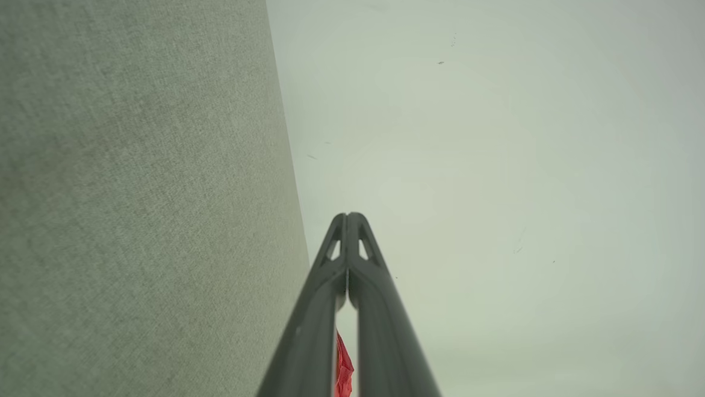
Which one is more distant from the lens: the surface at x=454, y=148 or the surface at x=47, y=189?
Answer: the surface at x=454, y=148
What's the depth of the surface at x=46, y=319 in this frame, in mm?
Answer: 108 mm
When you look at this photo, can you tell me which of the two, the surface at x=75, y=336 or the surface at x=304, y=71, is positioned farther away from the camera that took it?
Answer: the surface at x=304, y=71
